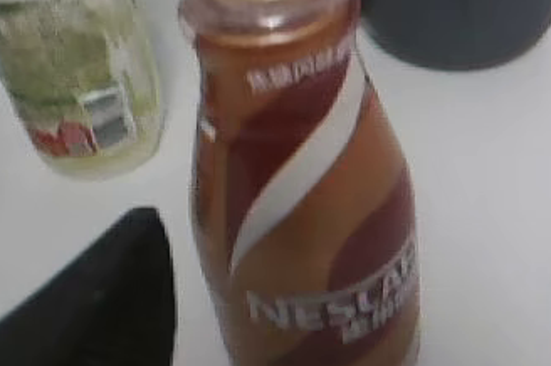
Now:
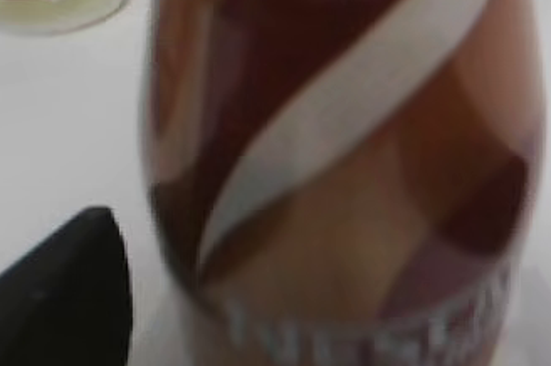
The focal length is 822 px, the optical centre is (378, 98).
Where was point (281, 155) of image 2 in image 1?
[266, 212]
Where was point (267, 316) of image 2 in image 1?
[271, 302]
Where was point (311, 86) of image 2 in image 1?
[275, 177]
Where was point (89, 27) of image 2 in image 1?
[133, 169]
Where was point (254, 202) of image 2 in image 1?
[256, 238]
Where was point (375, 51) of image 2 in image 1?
[301, 157]
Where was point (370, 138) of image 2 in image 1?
[306, 198]
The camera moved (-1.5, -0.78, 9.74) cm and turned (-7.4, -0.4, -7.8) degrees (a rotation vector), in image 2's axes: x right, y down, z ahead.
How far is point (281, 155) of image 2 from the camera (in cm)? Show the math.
Same point in image 1: (266, 212)
Lens distortion: small
Without the rotation = (266, 212) rotated by (7.4, 0.4, 7.8) degrees = (266, 90)
Parallax in y = 90 - 155 = -65 px
Pixels from centre = 90 - 98 = -8 px
Depth = (focal length × move down - pixels from centre × move ahead) / parallax = (822 × (-0.78) - (-8) × 9.74) / (-65) = (-641.16 - (-77.92)) / (-65) = -563.24 / (-65) = 8.7 cm
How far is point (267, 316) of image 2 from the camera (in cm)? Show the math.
Same point in image 1: (271, 302)
Lens distortion: small
Without the rotation = (271, 302) rotated by (7.4, 0.4, 7.8) degrees = (260, 177)
Parallax in y = 177 - 316 = -139 px
Pixels from centre = 177 - 98 = 79 px
Depth = (focal length × move down - pixels from centre × move ahead) / parallax = (822 × (-0.78) - 79 × 9.74) / (-139) = (-641.16 - 769.46) / (-139) = -1410.62 / (-139) = 10.1 cm
